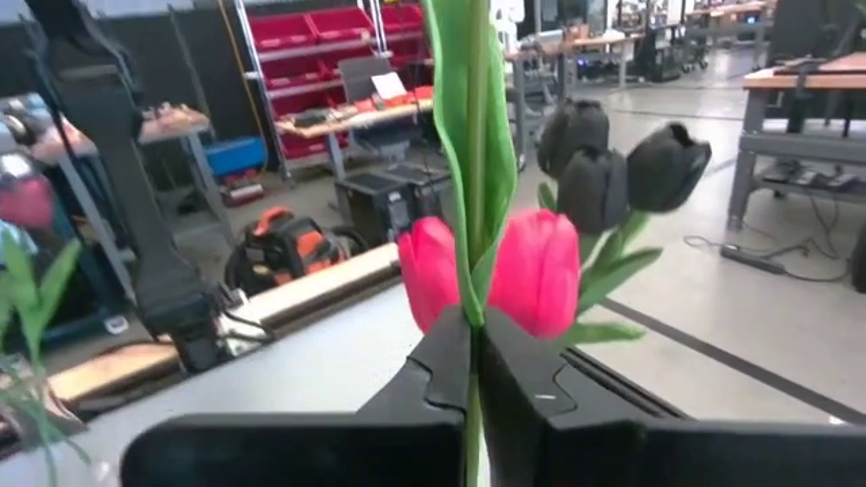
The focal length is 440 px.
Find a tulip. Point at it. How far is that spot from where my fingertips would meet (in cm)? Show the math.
Where the fingertips would meet: pixel (477, 321), depth ≈ 10.9 cm
Tulip: pixel (669, 160), depth ≈ 21.1 cm
Ahead = object depth − fingertip depth = 21.1 − 10.9 = 10.2 cm
Right of the fingertips ≈ 10.3 cm
Down from the fingertips ≈ -6.0 cm
Total distance = √(ahead² + right² + down²) = √(10.2² + 10.3² + (-6.0)²) = 15.7 cm
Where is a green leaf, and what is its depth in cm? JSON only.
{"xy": [639, 259], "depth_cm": 24.5}
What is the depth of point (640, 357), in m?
1.706
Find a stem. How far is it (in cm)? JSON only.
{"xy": [476, 114], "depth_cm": 8.8}
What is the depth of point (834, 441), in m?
0.035
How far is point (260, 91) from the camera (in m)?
3.974
